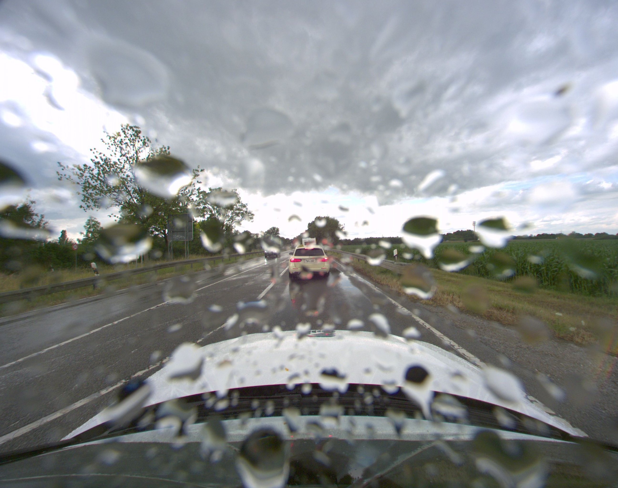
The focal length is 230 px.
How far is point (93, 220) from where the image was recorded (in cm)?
3076

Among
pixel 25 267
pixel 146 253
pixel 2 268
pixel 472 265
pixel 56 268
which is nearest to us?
pixel 472 265

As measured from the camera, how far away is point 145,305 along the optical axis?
637 cm

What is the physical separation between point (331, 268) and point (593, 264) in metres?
9.87

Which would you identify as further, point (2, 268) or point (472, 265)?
point (2, 268)

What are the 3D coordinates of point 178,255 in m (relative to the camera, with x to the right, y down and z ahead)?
(-24.94, 2.36, 42.93)

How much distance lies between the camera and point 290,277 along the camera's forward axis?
32.3 ft

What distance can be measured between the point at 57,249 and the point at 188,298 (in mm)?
33196

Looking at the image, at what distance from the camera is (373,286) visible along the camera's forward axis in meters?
8.16

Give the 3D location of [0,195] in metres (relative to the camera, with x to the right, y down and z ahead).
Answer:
(-32.73, -4.82, 24.19)

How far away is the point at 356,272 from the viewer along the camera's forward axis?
11877 millimetres

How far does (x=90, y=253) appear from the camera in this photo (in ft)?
97.9

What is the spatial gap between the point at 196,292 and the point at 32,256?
102 ft

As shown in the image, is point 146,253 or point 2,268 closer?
point 146,253

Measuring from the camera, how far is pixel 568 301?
23.1 ft

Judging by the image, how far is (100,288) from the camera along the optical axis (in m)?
9.22

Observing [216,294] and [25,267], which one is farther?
[25,267]

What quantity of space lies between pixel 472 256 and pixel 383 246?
2286 centimetres

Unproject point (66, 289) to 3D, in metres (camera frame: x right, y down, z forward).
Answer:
(-8.63, 1.62, 8.08)

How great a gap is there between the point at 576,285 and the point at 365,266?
839cm

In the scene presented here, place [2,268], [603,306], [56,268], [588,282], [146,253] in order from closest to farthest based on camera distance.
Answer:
[603,306] → [588,282] → [146,253] → [2,268] → [56,268]

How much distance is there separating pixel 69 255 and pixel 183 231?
16483mm

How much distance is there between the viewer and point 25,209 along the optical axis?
2447cm
